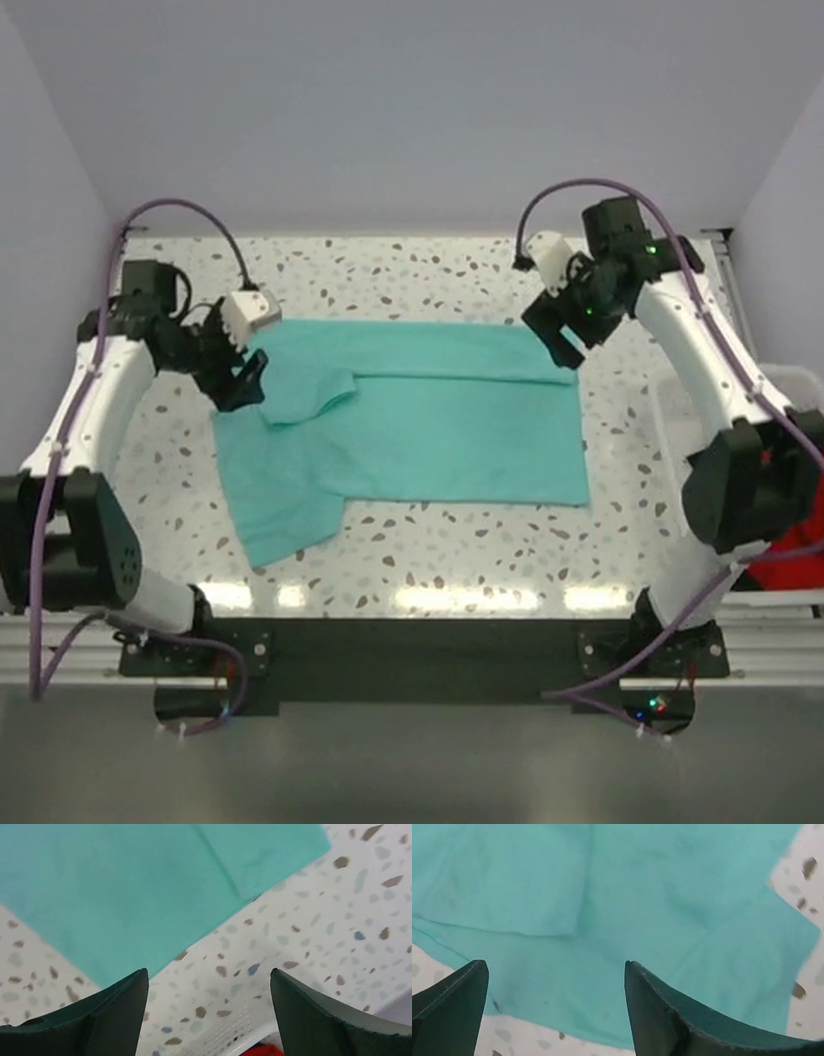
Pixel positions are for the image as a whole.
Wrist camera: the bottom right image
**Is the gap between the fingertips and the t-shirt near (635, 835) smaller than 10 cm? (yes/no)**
no

